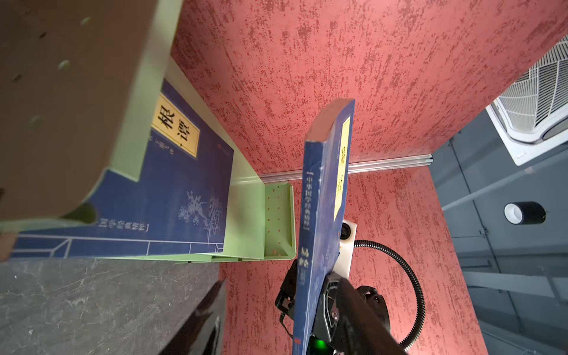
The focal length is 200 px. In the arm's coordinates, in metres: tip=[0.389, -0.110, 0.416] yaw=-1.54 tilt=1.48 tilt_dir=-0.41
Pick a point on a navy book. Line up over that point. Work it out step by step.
Navy book: at (162, 215)
Where the gripper would land: (97, 301)
Error right in the image: about 0.019 m
Error up in the image: about 0.057 m
Image right, in the arm's axes = (cos(yaw), sin(yaw)) = (cos(-1.54), sin(-1.54)) = (0.031, -1.000)
Image up, in the arm's axes = (-sin(yaw), cos(yaw)) = (1.000, 0.031)
Move = error right * image right + error up * image up = 0.019 * (0.031, -1.000) + 0.057 * (1.000, 0.031) = (0.058, -0.017) m
Goal = tip + move = (0.389, -0.110) + (0.058, -0.017) = (0.447, -0.127) m
Distance to move = sqrt(0.058^2 + (-0.017)^2) = 0.060 m
Lined up already (within 0.02 m)? 0.060 >= 0.02, so no
